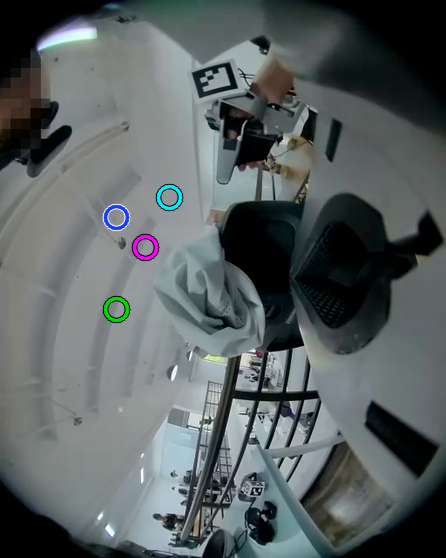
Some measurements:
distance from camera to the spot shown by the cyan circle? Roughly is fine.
approximately 2.8 meters
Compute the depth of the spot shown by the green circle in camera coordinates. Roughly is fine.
approximately 2.7 meters
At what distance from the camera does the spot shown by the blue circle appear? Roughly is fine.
approximately 2.2 meters
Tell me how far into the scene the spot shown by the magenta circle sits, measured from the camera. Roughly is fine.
approximately 3.5 meters
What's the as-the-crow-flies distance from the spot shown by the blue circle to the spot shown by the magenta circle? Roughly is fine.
approximately 1.4 meters
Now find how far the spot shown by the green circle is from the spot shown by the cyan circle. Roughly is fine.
approximately 3.1 meters
